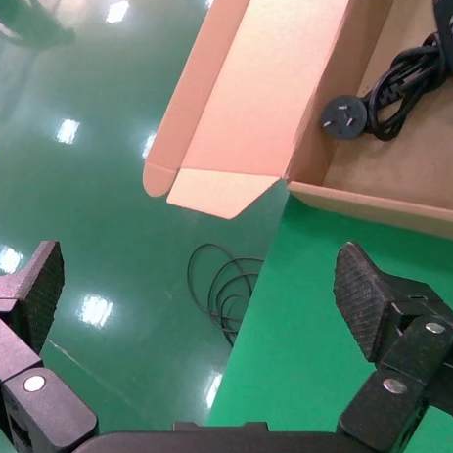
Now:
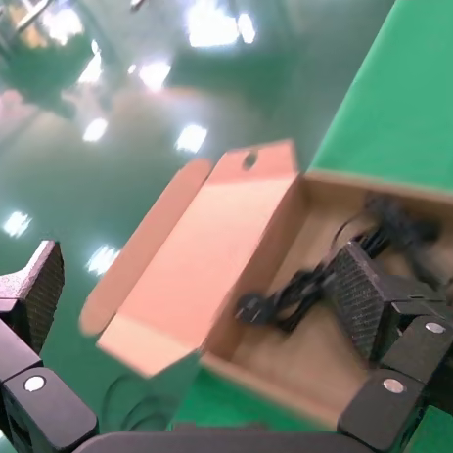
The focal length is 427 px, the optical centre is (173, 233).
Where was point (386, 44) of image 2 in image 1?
out of view
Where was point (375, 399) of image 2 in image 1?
on the gripper
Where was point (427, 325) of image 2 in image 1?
on the gripper
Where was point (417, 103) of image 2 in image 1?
out of view
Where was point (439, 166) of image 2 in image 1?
out of view
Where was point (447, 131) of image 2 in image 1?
out of view
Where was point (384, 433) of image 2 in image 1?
on the gripper
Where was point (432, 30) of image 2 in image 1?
out of view
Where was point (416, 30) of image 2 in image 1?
out of view
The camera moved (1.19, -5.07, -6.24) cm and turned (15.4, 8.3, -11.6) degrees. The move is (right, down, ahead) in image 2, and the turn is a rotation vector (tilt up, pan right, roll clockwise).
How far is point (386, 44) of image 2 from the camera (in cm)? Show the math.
Match in image 1: out of view, so can't triangulate
Depth by eye: about 64.1 cm
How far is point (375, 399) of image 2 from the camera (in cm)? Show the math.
Match in image 1: it moves with the camera, so can't triangulate
Depth by eye: about 8.0 cm
